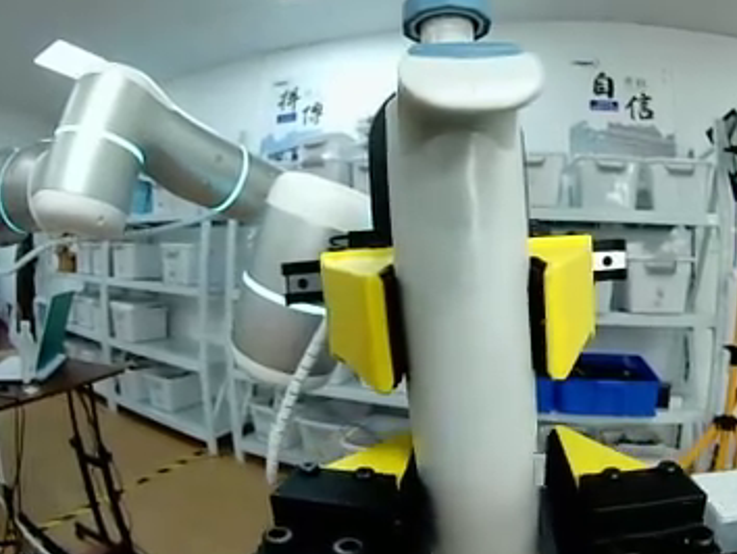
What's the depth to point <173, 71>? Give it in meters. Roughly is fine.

Looks like 3.20 m.

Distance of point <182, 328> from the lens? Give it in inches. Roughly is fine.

That's 122 in.

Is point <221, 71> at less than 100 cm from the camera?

no

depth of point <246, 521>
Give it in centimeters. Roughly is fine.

Roughly 169 cm from the viewpoint.

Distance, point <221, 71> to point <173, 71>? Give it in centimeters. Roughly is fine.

roughly 54 cm

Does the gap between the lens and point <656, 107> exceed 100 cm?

yes

